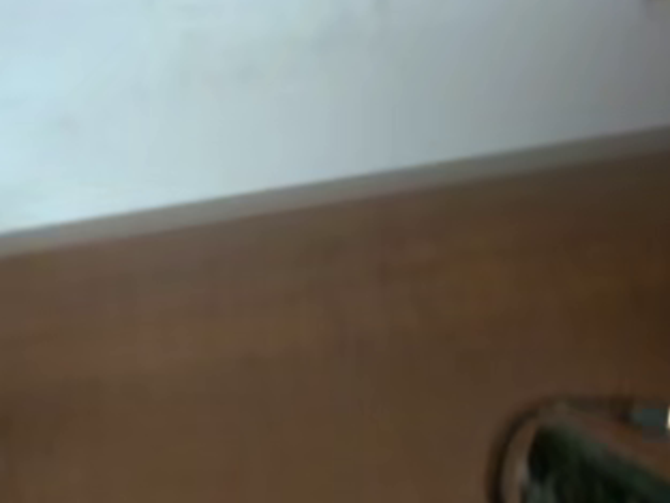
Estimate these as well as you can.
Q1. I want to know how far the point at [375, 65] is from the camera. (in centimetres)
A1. Approximately 50.8 centimetres

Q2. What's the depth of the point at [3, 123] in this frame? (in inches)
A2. Approximately 18.0 inches

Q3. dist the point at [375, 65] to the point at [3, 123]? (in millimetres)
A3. Approximately 271 millimetres

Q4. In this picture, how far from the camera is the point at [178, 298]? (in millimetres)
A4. Approximately 498 millimetres

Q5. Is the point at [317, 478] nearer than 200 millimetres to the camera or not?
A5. Nope

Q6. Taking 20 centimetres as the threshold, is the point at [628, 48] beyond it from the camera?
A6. Yep

